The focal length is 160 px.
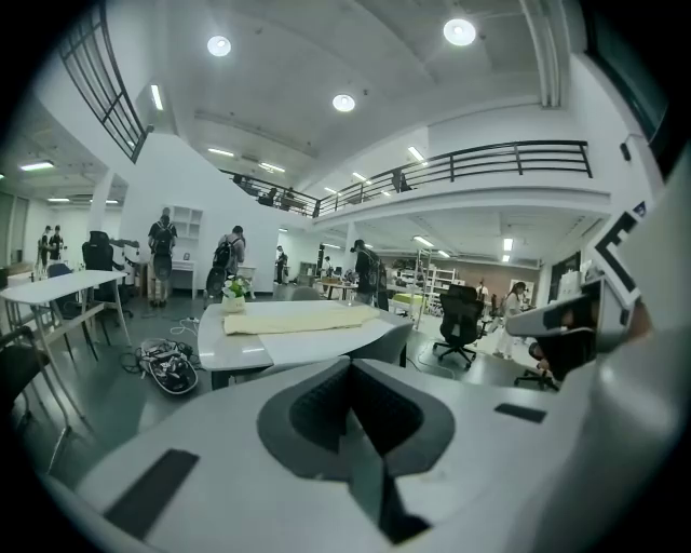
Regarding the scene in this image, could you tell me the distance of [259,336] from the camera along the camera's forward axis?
57.7cm

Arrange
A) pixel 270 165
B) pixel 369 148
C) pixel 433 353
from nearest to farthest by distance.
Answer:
pixel 433 353 < pixel 369 148 < pixel 270 165

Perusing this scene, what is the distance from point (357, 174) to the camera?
6.98 metres

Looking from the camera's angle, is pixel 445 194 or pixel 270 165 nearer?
pixel 445 194

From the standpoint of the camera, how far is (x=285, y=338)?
1.991ft

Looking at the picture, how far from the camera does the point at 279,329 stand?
65.3 centimetres

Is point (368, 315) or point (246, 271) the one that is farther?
point (246, 271)

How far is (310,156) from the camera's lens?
631.0 cm

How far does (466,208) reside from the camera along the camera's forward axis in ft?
7.82

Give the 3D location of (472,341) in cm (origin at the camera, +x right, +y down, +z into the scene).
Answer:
(154.7, 80.1, 165.9)

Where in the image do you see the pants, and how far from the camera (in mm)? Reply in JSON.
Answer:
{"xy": [298, 320], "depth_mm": 806}

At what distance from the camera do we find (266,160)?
21.639 feet

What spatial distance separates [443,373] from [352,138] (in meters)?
6.77

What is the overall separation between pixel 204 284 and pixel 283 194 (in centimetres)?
426.1

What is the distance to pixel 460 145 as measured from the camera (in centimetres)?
248.3

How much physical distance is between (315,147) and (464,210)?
21.774 ft

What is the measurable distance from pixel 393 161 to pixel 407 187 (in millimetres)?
3078

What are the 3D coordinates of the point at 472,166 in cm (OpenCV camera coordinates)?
(232.9, -207.4, 225.2)
